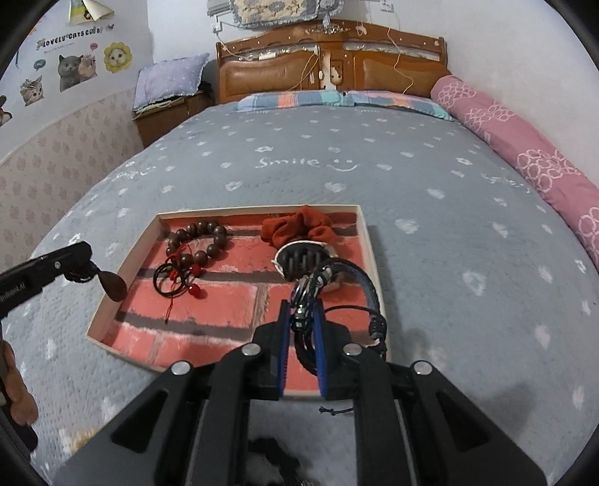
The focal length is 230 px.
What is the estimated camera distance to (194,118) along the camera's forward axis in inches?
46.11

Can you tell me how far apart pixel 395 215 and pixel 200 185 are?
0.408 meters

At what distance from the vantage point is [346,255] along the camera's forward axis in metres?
0.287

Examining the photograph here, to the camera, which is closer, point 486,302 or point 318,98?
point 486,302

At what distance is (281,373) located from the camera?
2.65 inches

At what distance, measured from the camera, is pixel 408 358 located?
186 mm

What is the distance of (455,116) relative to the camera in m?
0.946

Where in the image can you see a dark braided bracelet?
(359,276)

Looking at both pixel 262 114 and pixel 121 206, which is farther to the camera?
pixel 262 114

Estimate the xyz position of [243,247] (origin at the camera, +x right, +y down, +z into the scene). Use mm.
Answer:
(-77, 3, 309)

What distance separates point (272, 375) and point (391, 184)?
0.436 m

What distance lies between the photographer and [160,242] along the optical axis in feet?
1.086

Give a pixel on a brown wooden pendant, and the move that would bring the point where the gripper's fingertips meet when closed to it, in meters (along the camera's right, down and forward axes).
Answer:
(112, 286), offset (-0.163, -0.001, 0.019)

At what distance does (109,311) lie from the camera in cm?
21.8

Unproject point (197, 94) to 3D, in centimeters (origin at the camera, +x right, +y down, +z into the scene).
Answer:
(-77.8, -115.5, 135.1)

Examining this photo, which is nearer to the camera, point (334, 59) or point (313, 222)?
point (313, 222)

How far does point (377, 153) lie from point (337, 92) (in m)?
0.841

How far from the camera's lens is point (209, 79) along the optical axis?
1407 millimetres

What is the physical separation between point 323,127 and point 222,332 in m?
0.752
